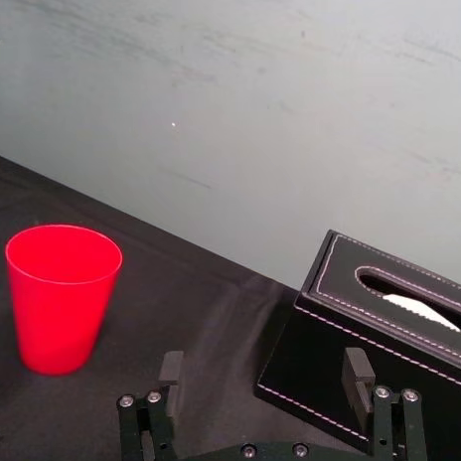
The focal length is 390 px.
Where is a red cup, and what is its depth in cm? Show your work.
Location: (64, 266)
Endpoints: (59, 225), (79, 366)
Size in the image = √((79 - 59)² + (366 - 225)²) = 142 px
True size ≈ 9.4 cm
Depth = focal length · true size / size in the image = 390 · 9.4 / 142 = 25.8 cm
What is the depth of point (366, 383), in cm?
16.0
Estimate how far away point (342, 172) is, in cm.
65.1
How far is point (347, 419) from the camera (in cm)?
26.5
